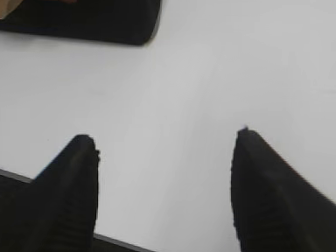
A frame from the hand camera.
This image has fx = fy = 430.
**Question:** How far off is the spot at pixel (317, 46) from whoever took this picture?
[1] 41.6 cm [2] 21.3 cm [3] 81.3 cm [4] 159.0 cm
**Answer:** [1]

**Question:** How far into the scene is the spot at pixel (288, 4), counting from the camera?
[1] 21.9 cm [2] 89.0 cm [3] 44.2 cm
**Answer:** [3]

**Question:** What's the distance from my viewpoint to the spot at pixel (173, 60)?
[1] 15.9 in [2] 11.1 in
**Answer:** [1]

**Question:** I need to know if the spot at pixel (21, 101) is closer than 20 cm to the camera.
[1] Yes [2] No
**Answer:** [2]

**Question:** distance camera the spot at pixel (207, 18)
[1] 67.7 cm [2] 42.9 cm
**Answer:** [2]

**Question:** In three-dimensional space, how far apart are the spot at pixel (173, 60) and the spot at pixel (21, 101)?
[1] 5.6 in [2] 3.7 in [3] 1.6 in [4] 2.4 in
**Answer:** [1]

